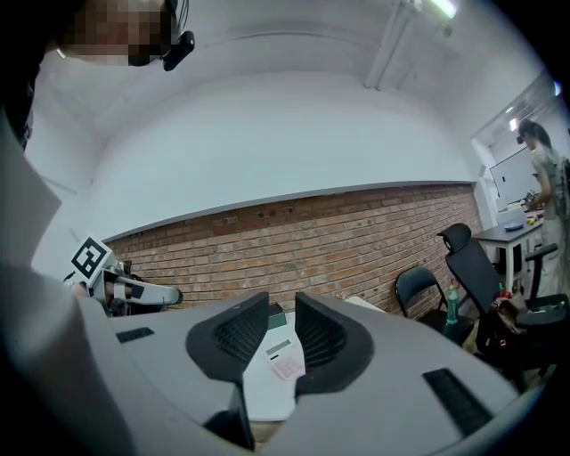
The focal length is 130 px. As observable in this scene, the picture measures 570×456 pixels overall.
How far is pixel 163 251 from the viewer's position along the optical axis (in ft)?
2.681

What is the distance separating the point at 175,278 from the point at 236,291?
1.591 feet

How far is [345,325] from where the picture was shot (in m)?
0.054

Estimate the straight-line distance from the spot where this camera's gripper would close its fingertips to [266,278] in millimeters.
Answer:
745

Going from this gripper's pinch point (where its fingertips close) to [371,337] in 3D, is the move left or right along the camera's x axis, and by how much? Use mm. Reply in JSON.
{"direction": "right", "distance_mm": 45}

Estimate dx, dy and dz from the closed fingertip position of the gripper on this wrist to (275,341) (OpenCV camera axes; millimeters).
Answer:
(-33, 434, 359)

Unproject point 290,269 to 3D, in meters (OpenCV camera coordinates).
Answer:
(0.035, 0.265, 0.805)

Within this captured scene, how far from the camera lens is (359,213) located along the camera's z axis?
2.890 feet

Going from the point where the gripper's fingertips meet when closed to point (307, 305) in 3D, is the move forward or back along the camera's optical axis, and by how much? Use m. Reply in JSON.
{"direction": "back", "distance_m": 0.025}

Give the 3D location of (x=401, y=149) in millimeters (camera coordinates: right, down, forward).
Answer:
(999, -667, 844)

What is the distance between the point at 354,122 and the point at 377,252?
105.6cm

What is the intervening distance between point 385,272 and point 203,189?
4.415ft

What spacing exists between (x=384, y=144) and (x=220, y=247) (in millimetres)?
1468

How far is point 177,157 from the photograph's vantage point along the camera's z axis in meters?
0.794

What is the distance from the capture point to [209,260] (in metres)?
0.811

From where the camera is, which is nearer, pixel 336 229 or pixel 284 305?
pixel 284 305

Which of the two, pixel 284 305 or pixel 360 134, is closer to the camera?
pixel 284 305

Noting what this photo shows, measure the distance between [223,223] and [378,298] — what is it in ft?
3.937

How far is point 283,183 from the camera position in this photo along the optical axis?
760mm

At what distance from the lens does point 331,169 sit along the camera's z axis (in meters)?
0.782

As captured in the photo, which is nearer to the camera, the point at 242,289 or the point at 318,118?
the point at 242,289

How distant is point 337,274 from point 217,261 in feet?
2.567

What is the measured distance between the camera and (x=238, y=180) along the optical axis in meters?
0.762

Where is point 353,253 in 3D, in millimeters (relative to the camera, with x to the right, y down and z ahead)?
(451, 178, 826)

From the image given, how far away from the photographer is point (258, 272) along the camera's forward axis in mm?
800
